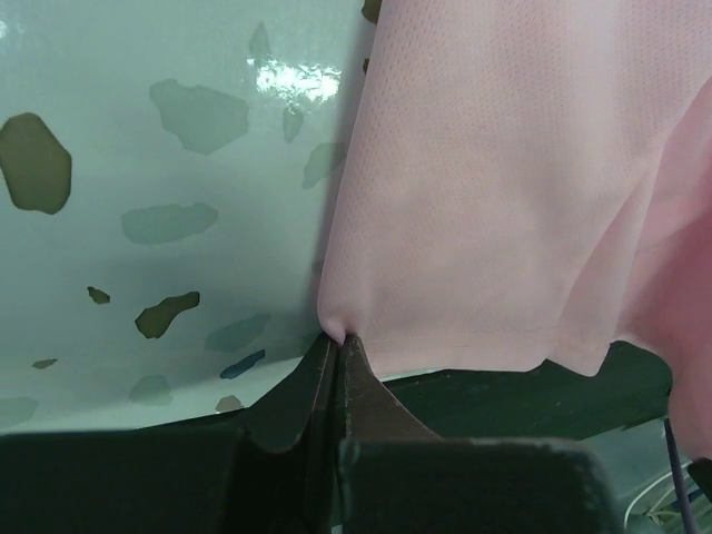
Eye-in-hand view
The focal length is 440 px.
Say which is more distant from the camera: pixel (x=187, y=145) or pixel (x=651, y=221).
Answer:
Pixel (x=651, y=221).
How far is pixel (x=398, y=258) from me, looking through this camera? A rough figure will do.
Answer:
14 centimeters.
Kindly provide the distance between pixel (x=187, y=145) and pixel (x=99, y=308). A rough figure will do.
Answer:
5 centimeters.
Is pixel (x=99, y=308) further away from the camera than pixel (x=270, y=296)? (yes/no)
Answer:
No.
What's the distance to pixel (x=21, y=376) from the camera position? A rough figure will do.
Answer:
11 centimeters.
